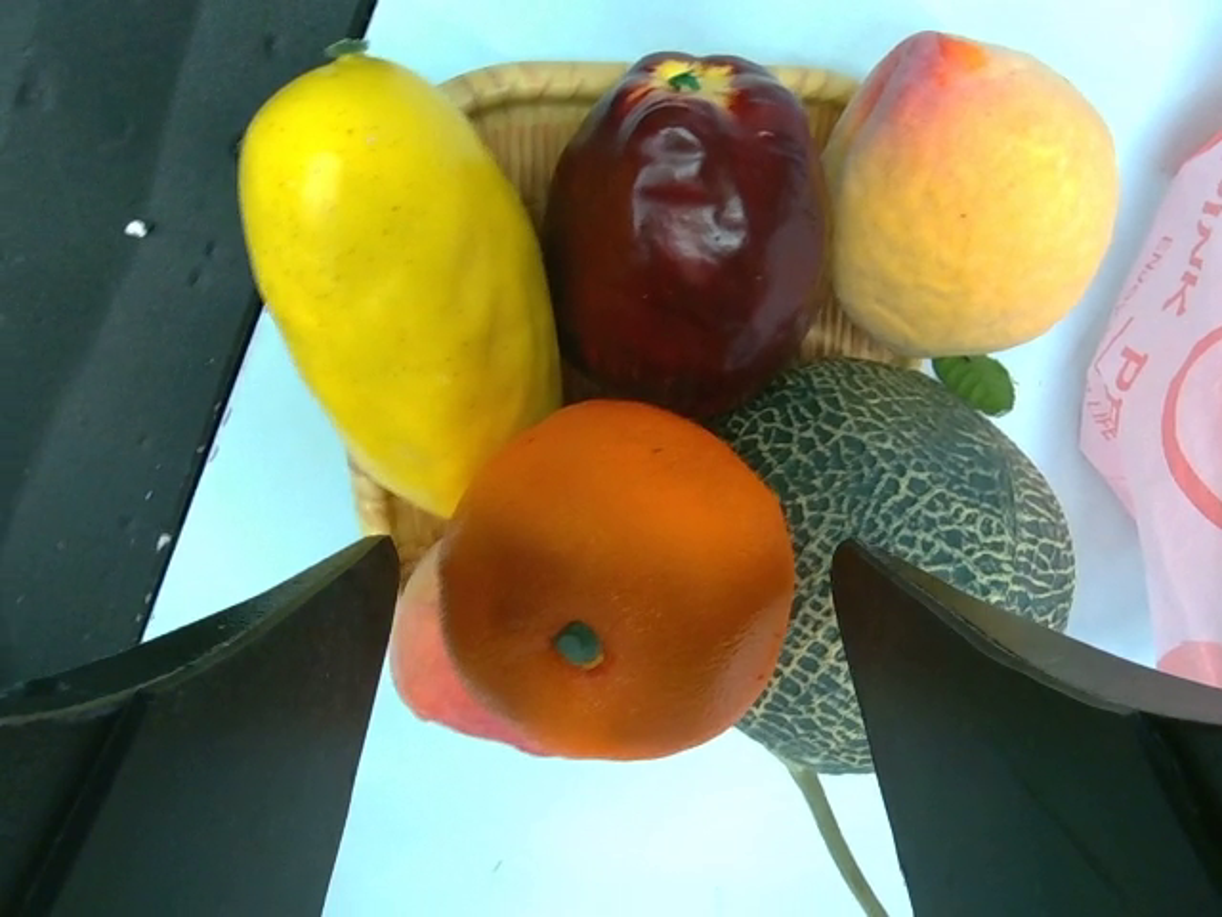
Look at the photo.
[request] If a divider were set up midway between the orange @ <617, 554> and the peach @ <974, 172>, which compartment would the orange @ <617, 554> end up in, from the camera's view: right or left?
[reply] left
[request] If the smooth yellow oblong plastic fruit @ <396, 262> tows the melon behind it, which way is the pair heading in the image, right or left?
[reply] left
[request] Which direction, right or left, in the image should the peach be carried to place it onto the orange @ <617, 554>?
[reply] left
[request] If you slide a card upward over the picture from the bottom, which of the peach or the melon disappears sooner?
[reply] the melon
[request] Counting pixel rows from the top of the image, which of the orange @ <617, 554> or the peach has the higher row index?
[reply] the orange
